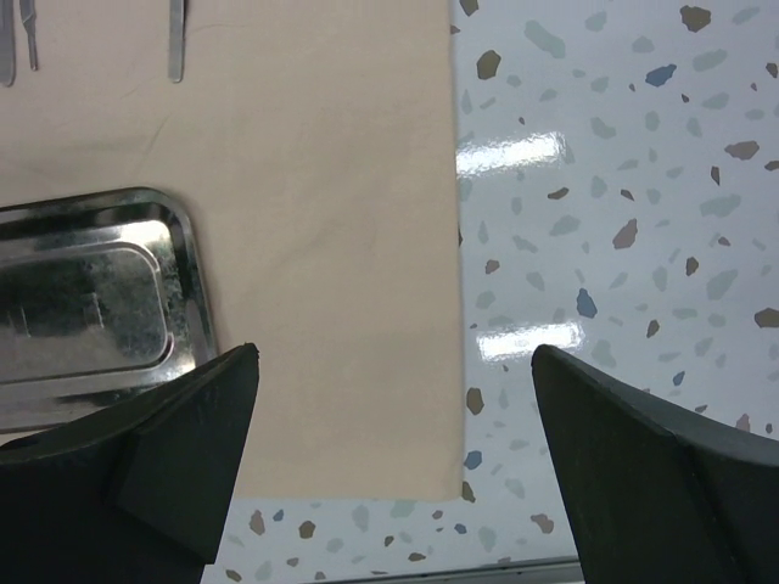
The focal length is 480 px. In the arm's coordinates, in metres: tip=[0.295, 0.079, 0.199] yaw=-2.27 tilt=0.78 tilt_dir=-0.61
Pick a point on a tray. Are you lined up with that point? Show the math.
Tray: pixel (104, 307)
Going straight down, the gripper lands at: (419, 299)
Error right in the image: about -0.231 m
Error up in the image: about -0.008 m
Image right, in the arm's axes = (cos(yaw), sin(yaw)) = (cos(-2.27), sin(-2.27)) = (-0.644, -0.765)
Image up, in the arm's axes = (-sin(yaw), cos(yaw)) = (0.765, -0.644)
Move = error right * image right + error up * image up = -0.231 * (-0.644, -0.765) + (-0.008) * (0.765, -0.644) = (0.143, 0.182) m
New position = tip + move = (0.295, 0.079) + (0.143, 0.182) = (0.438, 0.261) m
Distance to move = sqrt(0.143^2 + 0.182^2) = 0.231 m
Lined up (within 0.02 m)? 0.231 >= 0.02, so no
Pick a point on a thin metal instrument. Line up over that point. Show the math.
Thin metal instrument: pixel (172, 76)
Going straight down, the gripper lands at: (419, 299)
Error right in the image: about -0.168 m
Error up in the image: about 0.151 m
Image right, in the arm's axes = (cos(yaw), sin(yaw)) = (cos(-2.27), sin(-2.27)) = (-0.644, -0.765)
Image up, in the arm's axes = (-sin(yaw), cos(yaw)) = (0.765, -0.644)
Move = error right * image right + error up * image up = -0.168 * (-0.644, -0.765) + 0.151 * (0.765, -0.644) = (0.224, 0.031) m
New position = tip + move = (0.295, 0.079) + (0.224, 0.031) = (0.519, 0.110) m
Distance to move = sqrt(0.224^2 + 0.031^2) = 0.226 m
Lined up before moving (within 0.02 m)? 0.226 >= 0.02, so no
